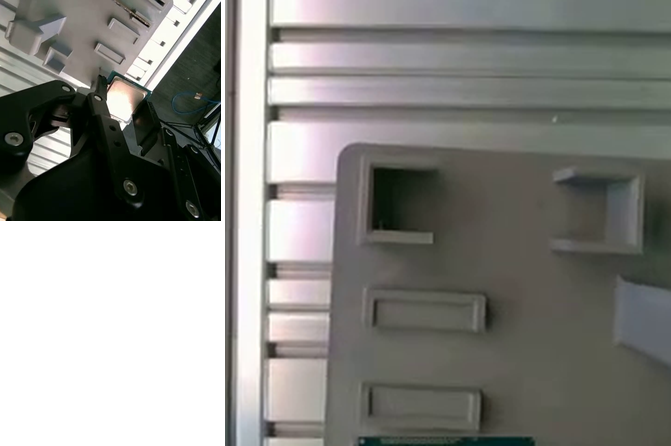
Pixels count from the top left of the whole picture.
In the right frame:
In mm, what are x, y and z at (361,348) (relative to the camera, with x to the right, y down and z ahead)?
(-43, 62, 363)

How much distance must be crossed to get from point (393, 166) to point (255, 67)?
99 mm

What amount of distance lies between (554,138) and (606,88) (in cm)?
3.7

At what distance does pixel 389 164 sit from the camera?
327 mm

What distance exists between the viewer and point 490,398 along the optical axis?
0.368 m

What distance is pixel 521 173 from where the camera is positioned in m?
0.369

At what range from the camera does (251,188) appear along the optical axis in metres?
0.366

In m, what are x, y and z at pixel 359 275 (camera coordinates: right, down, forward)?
(-0.044, 0.026, 0.363)

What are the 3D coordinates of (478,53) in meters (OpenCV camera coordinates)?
(0.015, -0.087, 0.375)

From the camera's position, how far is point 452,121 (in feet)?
1.227

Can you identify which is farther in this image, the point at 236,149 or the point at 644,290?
the point at 236,149

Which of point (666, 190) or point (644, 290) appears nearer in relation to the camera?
point (644, 290)

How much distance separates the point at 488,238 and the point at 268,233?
0.111 m

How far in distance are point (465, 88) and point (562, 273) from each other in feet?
0.346

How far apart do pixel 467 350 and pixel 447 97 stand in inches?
5.01

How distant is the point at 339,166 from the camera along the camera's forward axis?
0.365 metres

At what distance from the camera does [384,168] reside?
0.356m

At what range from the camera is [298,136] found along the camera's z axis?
36.8 cm

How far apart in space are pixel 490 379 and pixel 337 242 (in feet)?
0.334

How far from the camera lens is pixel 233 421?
0.371 metres

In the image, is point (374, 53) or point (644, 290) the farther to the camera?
point (374, 53)
